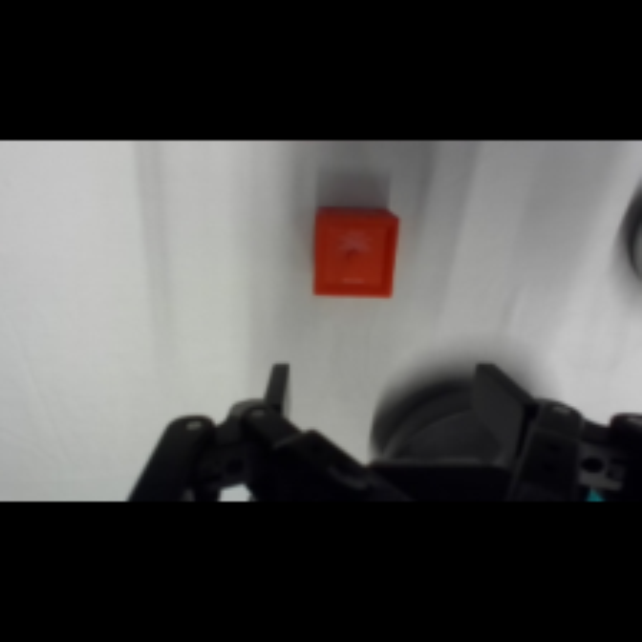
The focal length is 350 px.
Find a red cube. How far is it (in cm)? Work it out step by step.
Pixel: (353, 253)
Edge pixels: (318, 250), (395, 254)
Span in pixels = √((395 - 318)² + (254 - 250)²) = 77 px
Actual span ≈ 5.2 cm
Distance from the camera = focal length · actual span / span in pixels = 350 · 5.2 / 77 = 23.6 cm
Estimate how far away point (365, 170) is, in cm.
26.0
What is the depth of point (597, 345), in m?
0.305
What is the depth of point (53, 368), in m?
0.336
